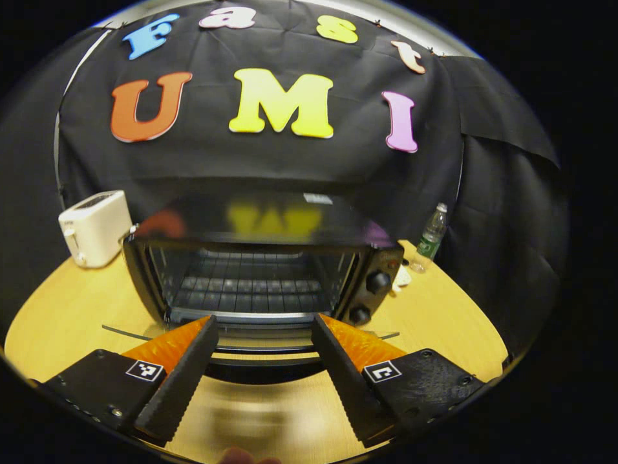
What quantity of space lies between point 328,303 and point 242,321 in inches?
4.76

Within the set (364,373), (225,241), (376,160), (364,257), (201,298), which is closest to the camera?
(364,373)

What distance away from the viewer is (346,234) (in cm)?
21.2

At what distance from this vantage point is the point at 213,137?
0.494 m

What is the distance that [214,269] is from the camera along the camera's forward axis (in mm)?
309

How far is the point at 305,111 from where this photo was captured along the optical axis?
543 millimetres

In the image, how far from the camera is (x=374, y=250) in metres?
0.202

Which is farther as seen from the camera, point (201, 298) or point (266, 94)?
point (266, 94)

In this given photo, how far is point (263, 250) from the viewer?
17.3cm

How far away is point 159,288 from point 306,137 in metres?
0.583

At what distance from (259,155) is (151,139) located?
34.8 centimetres

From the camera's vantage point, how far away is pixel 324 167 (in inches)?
24.18

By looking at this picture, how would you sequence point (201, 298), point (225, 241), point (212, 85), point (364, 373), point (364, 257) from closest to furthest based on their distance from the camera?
point (364, 373) < point (225, 241) < point (364, 257) < point (201, 298) < point (212, 85)

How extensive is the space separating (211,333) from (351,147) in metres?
0.662

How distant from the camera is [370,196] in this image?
27.05 inches

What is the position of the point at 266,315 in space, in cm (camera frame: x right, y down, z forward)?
(-5.2, 12.6, 24.9)

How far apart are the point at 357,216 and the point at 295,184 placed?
37.3 centimetres

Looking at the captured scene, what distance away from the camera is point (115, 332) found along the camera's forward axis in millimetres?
165

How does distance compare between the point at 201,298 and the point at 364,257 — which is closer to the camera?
the point at 364,257

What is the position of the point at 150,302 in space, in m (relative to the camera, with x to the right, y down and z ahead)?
(-0.188, 0.099, 0.182)

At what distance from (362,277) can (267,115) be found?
22.41 inches

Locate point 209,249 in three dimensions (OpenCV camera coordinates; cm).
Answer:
(-8.6, 1.7, 16.3)

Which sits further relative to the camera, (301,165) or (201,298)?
(301,165)
